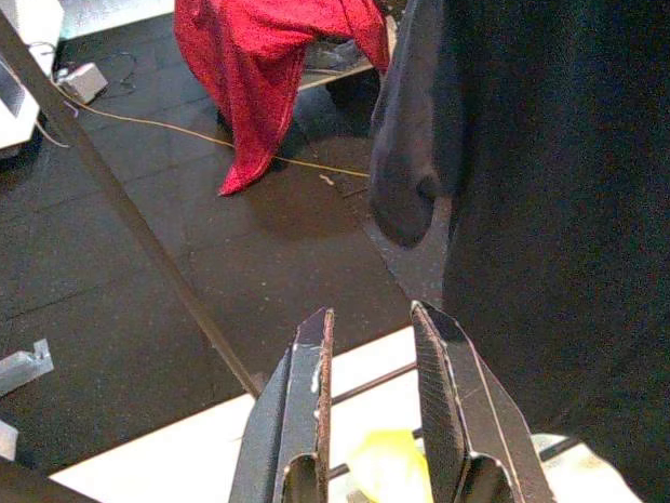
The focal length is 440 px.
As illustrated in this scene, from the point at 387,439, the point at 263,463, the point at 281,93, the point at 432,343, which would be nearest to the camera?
the point at 263,463

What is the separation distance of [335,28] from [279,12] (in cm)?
14.1

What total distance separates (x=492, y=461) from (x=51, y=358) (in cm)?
112.7

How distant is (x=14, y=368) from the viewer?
0.940m

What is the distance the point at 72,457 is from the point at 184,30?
1270 millimetres

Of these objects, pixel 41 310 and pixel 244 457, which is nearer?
pixel 244 457

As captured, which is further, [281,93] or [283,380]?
[281,93]

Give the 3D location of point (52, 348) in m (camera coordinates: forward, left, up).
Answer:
(0.980, 0.635, -0.219)

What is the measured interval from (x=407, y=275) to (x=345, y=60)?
70.3 centimetres

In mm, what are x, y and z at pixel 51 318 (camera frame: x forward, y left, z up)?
(1037, 674, -160)

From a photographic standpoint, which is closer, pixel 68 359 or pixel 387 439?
pixel 387 439

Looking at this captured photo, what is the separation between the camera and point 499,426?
0.069 m

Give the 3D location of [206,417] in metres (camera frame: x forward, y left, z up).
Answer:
(0.849, 0.250, -0.323)

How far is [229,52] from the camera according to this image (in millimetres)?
1097

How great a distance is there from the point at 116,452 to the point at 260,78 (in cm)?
89.0

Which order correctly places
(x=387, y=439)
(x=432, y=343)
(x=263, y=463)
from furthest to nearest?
(x=387, y=439)
(x=432, y=343)
(x=263, y=463)

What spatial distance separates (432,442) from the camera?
0.265ft

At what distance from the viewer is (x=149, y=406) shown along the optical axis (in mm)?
870

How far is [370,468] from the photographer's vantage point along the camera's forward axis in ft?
2.071

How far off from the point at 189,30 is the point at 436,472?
1612 mm

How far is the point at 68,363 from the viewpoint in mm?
951

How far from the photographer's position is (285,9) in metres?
1.061

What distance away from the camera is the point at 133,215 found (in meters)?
0.435
